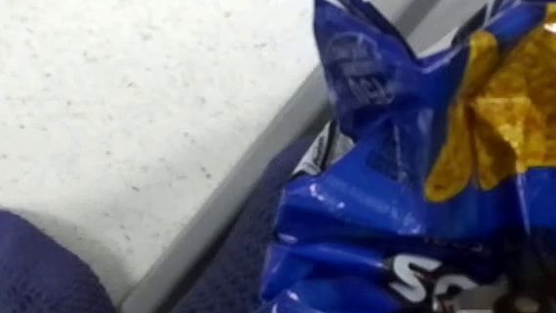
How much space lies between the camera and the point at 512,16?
5.97 inches

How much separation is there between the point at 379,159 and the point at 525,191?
34 millimetres

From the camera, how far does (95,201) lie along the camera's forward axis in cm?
30.0

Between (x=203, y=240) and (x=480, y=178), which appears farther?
(x=203, y=240)

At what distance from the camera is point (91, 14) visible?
11.10 inches

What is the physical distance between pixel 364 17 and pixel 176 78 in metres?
0.134

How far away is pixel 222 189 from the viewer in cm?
27.5

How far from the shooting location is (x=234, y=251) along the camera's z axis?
0.249 meters

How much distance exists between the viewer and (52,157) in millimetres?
297

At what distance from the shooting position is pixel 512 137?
5.78 inches

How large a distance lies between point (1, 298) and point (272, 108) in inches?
4.99

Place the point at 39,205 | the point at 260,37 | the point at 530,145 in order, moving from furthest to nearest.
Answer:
1. the point at 39,205
2. the point at 260,37
3. the point at 530,145

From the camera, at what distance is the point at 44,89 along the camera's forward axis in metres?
0.290

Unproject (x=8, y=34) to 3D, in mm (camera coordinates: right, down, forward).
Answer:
(-98, -45, 287)

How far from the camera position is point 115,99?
289 millimetres

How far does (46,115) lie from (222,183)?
73mm

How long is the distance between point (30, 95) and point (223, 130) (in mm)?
73

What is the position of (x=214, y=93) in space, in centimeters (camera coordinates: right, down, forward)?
(-2.4, -2.4, 28.5)

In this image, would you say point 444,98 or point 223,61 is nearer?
point 444,98

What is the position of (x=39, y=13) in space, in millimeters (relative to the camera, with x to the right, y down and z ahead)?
(-86, -52, 284)

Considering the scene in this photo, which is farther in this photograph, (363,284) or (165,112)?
(165,112)

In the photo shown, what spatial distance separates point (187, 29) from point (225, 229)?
0.253 feet

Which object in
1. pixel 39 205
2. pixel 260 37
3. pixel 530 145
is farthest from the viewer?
pixel 39 205
